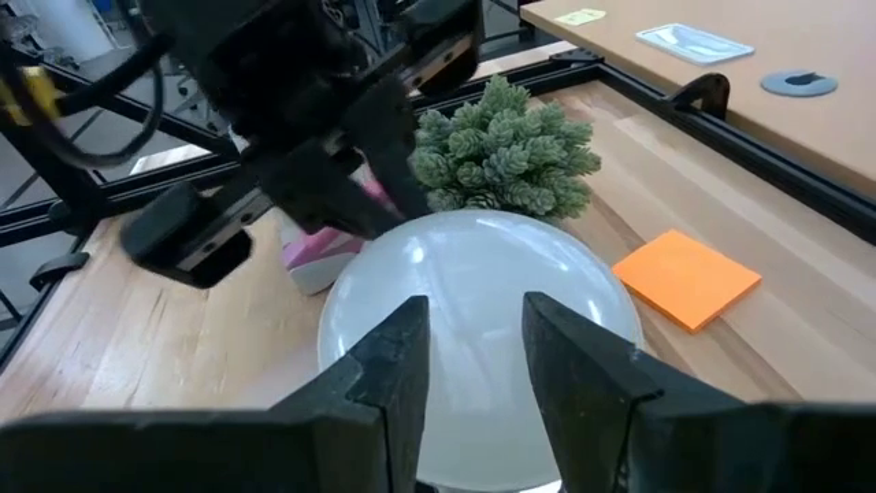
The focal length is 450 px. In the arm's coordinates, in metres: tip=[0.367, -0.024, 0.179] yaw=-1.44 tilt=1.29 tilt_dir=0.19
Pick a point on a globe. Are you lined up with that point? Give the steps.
Globe: pixel (472, 295)
Where the gripper would land if lowered straight down: (494, 383)
Offset right in the image ≈ -0.003 m
Offset up in the image ≈ 0.027 m
Image right, in the arm's axes = (cos(yaw), sin(yaw)) = (cos(-1.44), sin(-1.44)) = (0.130, -0.991)
Image up, in the arm's axes = (-sin(yaw), cos(yaw)) = (0.991, 0.130)
Move = offset right × image right + offset up × image up = -0.003 × (0.130, -0.991) + 0.027 × (0.991, 0.130) = (0.026, 0.006) m
Goal = tip + move = (0.367, -0.024) + (0.026, 0.006) = (0.393, -0.018) m
Distance to move = √(0.026² + 0.006²) = 0.027 m
Lined up (within 0.02 m)? 0.027 ≥ 0.02, so no
